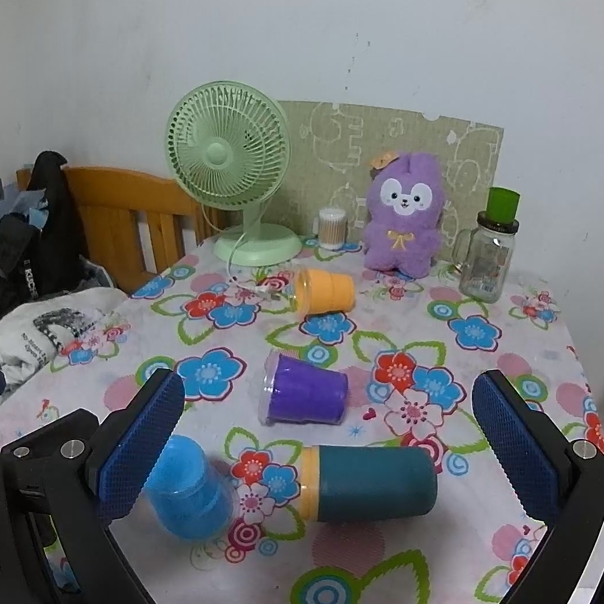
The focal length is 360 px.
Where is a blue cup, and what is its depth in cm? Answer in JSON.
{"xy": [190, 498], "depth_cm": 19.7}
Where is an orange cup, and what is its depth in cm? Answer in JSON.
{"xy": [319, 290], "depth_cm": 47.7}
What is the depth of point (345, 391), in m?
0.326
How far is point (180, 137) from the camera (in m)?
0.516
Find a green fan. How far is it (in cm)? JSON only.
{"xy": [226, 131], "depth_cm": 49.3}
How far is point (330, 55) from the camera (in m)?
0.587
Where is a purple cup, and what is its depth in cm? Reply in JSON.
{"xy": [299, 391], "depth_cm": 31.4}
